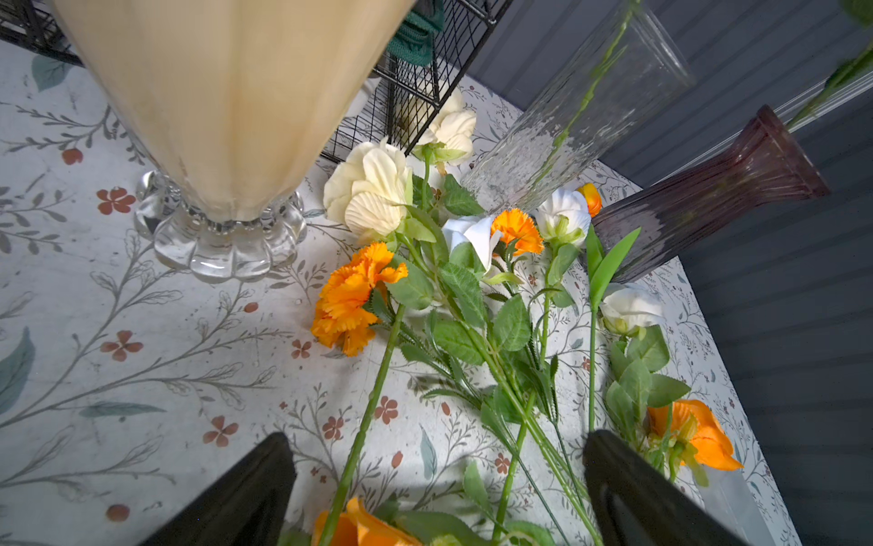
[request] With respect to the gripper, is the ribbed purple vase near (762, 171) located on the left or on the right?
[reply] right
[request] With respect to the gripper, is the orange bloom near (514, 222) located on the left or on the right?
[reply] right
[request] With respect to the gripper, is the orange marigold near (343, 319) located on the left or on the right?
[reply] left
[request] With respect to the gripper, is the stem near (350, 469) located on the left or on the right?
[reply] left
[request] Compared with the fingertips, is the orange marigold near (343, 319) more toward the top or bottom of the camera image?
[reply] top
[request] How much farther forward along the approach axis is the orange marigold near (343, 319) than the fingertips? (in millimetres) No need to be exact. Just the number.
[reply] 85
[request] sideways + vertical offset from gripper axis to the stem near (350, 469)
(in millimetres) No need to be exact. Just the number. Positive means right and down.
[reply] [-44, 68]
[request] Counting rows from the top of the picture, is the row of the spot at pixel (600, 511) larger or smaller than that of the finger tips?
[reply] larger
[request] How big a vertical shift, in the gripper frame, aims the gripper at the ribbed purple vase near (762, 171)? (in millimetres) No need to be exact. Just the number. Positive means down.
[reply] -38
